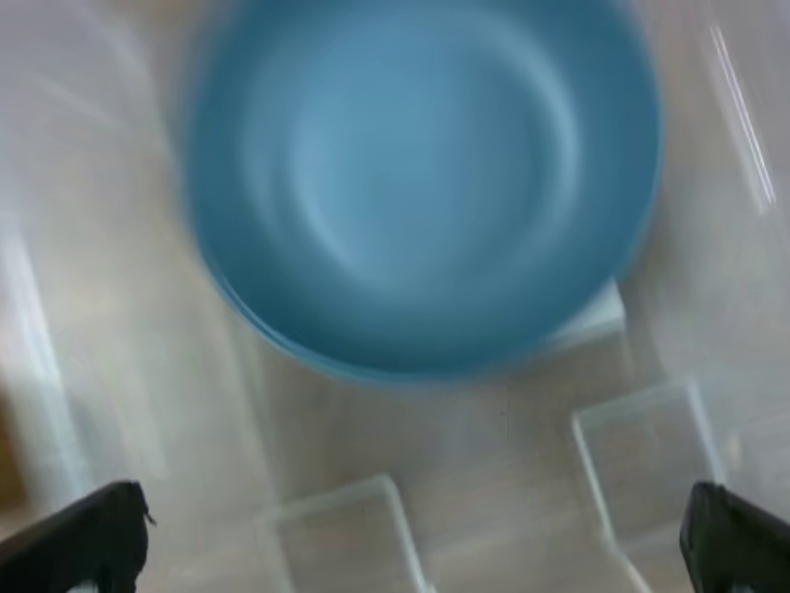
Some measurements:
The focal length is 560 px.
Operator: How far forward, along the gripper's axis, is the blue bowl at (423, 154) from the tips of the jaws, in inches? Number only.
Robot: 8.9
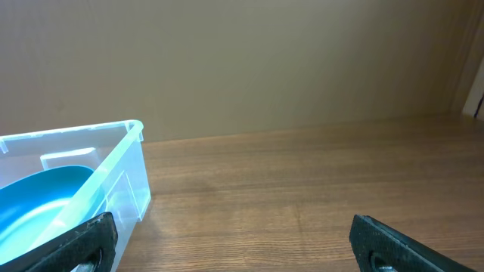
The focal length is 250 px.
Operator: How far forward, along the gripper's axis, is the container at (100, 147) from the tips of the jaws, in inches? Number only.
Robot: 11.4
